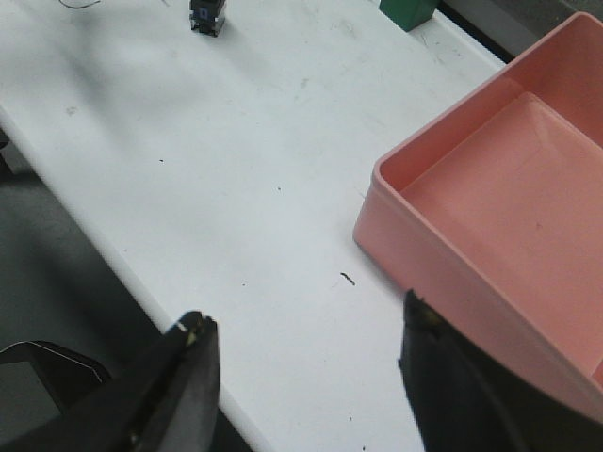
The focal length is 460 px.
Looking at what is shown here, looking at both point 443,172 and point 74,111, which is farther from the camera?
point 443,172

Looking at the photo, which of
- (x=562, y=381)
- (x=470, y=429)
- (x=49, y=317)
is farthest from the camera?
(x=49, y=317)

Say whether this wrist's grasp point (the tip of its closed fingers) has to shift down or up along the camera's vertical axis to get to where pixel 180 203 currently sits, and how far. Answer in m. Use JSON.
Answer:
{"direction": "up", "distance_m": 0.042}

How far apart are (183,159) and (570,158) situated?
395 millimetres

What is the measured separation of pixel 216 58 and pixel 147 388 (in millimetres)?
450

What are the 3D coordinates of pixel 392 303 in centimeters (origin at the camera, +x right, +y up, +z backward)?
(7.8, -7.3, -38.5)

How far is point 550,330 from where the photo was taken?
0.39 metres

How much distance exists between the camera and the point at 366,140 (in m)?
0.46

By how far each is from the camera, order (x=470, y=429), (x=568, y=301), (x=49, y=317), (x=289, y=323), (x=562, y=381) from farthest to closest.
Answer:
(x=49, y=317) → (x=568, y=301) → (x=289, y=323) → (x=562, y=381) → (x=470, y=429)

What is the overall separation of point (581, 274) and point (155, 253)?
1.230ft

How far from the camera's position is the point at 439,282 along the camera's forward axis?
33.7cm

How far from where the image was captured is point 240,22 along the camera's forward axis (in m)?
0.51

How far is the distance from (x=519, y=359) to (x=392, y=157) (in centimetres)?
16.2

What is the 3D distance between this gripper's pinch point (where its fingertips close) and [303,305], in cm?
25.8

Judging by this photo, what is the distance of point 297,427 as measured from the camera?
0.33 metres

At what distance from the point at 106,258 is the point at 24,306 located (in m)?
0.82

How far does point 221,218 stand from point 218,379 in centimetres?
28.7

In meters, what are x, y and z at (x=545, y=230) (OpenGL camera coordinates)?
(0.232, -0.014, -0.441)

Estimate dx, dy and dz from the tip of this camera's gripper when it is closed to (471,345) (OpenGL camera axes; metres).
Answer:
(0.031, 0.007, 0.026)

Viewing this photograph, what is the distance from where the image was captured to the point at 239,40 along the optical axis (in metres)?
0.50

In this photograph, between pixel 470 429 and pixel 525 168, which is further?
pixel 525 168

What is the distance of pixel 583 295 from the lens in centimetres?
41.4

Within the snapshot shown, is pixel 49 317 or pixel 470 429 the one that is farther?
pixel 49 317

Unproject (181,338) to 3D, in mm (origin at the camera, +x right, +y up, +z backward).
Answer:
(-24, -25, -95)

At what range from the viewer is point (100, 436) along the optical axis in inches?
2.53

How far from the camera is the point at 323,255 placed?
1.299 ft

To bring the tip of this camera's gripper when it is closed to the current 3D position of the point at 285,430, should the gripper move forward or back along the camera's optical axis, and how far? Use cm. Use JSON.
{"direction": "forward", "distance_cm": 21.0}
